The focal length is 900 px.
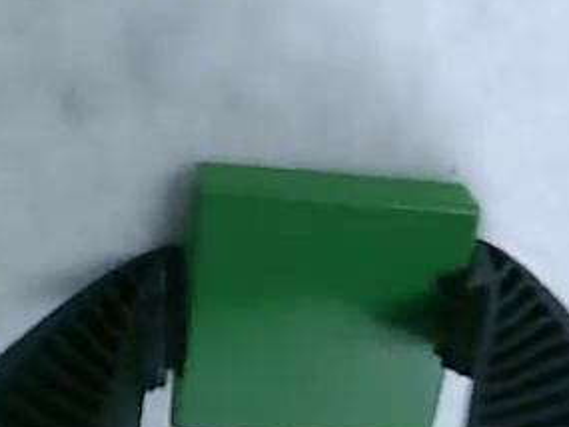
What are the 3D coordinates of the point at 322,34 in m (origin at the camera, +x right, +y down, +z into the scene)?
(0.005, -0.022, 0.107)

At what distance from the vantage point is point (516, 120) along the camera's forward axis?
0.376 feet

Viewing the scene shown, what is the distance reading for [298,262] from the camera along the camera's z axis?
11.4 cm

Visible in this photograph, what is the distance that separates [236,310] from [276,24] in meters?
0.037

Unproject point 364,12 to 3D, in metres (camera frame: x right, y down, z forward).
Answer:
(0.010, -0.024, 0.106)

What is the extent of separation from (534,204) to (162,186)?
1.94 inches

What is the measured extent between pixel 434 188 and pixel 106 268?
0.146ft

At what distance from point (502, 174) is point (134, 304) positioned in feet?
0.164

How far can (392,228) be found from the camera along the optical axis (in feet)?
0.364

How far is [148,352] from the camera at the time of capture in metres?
0.110

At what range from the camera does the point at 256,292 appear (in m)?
0.116

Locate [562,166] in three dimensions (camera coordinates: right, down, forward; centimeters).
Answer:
(3.6, -0.6, 11.8)

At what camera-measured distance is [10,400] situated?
96 millimetres

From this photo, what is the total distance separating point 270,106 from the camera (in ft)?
0.365

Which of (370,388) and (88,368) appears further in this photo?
(370,388)

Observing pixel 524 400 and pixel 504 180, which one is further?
pixel 504 180

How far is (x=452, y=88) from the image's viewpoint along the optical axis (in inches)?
4.41

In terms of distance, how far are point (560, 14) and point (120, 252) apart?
0.209 feet

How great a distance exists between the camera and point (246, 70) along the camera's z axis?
10.9cm
